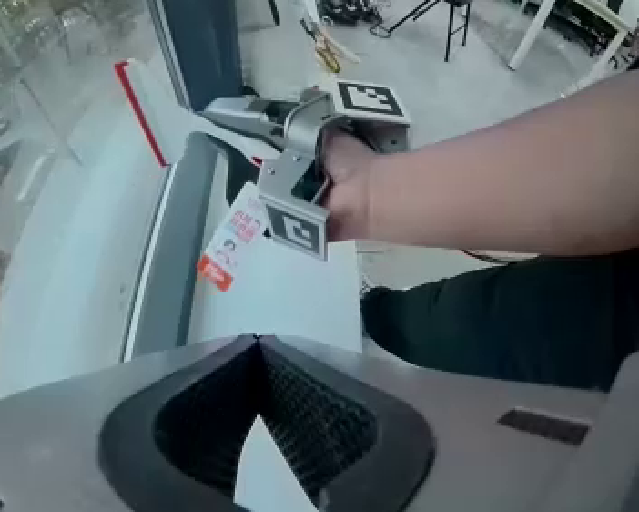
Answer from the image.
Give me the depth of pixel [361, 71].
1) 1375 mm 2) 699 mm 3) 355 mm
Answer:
1
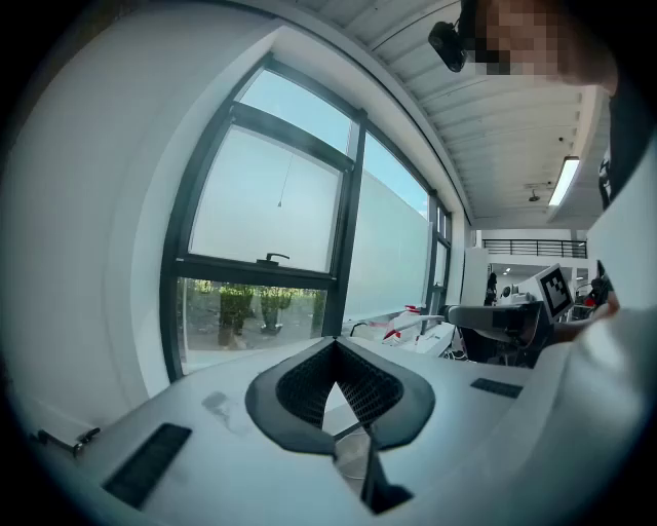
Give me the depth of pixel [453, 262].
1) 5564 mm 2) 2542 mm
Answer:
2
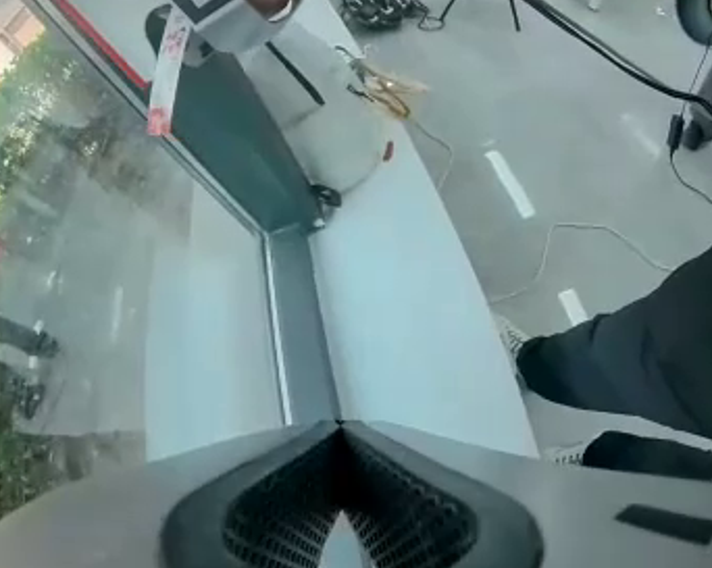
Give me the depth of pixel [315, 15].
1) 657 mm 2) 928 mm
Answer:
2
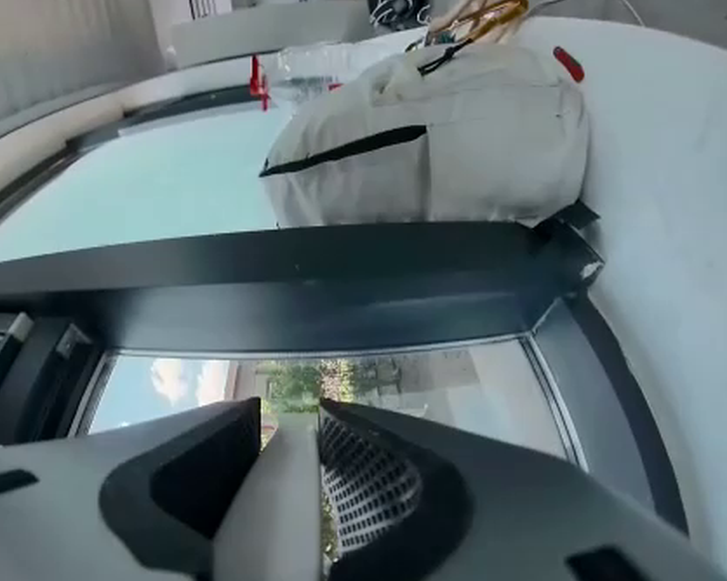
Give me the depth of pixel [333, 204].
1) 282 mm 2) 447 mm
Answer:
1
